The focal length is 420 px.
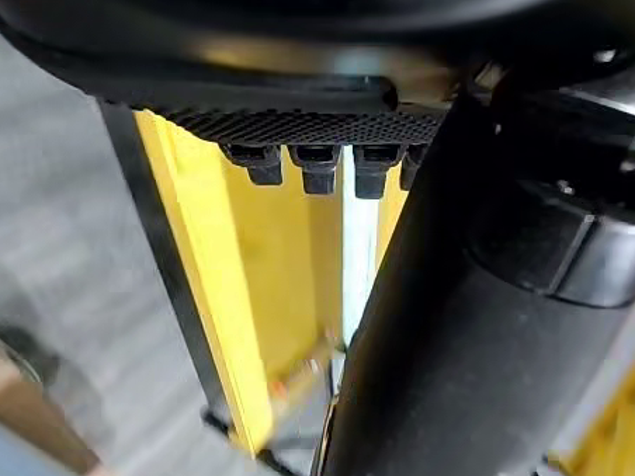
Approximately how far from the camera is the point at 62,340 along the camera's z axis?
88.1 cm

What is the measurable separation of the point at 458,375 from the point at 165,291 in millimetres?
1066

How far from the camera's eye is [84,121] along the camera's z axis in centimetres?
74.4

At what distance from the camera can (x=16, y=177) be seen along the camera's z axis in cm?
69.8

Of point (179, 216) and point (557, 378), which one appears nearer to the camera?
point (557, 378)

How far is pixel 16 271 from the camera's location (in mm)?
758

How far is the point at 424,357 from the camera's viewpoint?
0.219 feet

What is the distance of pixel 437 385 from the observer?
68 millimetres

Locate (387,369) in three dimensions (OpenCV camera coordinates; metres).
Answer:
(0.012, 0.023, 0.072)

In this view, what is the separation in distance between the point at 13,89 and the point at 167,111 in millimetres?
733

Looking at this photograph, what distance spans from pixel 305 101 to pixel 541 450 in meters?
0.069

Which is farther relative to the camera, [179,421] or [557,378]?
[179,421]

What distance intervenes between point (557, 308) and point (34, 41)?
78 mm

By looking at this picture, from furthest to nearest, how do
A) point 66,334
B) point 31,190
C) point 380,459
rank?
point 66,334 > point 31,190 > point 380,459

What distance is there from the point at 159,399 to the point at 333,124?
127.7cm

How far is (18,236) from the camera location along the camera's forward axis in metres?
0.737

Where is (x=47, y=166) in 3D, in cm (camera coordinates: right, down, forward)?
(-43.6, -11.6, 72.8)

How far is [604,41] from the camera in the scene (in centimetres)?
4.6

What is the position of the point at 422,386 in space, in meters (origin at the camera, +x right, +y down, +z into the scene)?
(0.017, 0.024, 0.069)

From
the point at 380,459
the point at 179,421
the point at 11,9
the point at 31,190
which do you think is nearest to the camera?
the point at 11,9

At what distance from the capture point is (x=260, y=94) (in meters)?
0.061

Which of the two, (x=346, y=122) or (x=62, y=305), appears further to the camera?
(x=62, y=305)

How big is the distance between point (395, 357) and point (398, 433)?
0.048 feet
